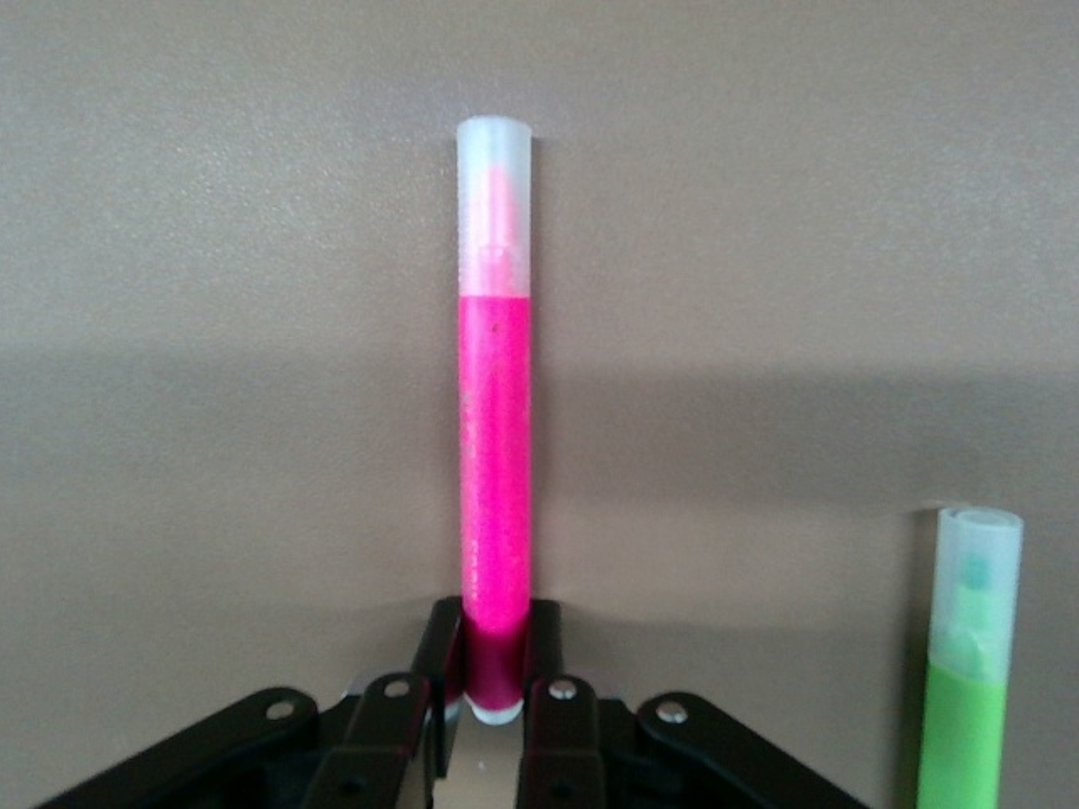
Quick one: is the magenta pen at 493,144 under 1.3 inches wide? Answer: Yes
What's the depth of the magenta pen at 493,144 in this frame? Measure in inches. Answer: 5.2
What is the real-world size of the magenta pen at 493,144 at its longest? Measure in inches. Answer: 5.2
